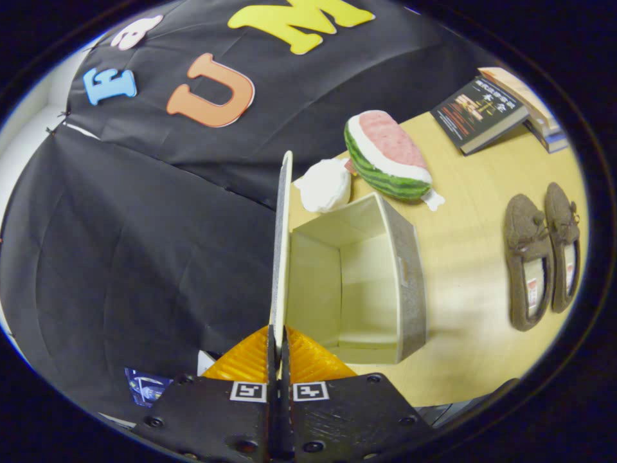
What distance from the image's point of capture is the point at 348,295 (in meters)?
0.432

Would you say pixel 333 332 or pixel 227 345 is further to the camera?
pixel 227 345

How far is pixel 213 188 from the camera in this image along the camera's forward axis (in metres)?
0.901

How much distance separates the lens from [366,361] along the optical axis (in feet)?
0.762

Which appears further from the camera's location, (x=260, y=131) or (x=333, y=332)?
(x=260, y=131)

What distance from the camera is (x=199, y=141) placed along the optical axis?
2.250ft

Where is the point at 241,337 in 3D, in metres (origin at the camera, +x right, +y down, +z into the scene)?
(-0.348, 0.668, 0.955)

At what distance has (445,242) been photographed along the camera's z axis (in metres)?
0.333

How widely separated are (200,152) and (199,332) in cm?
98.5

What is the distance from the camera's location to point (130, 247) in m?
0.639

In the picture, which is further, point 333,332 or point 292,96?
point 292,96

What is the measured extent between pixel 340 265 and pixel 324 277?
0.072 metres

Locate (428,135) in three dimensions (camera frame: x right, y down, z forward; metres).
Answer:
(0.334, -0.295, 0.430)

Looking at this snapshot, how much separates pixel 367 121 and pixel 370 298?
1.477 feet

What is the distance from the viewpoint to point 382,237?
1.430 feet

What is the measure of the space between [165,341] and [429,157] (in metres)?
1.316

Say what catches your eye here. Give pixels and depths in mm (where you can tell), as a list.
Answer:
- plush watermelon slice (384,155): 364 mm
- storage box (410,282): 264 mm
- wooden table (465,296)

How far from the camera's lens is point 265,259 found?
1078 mm
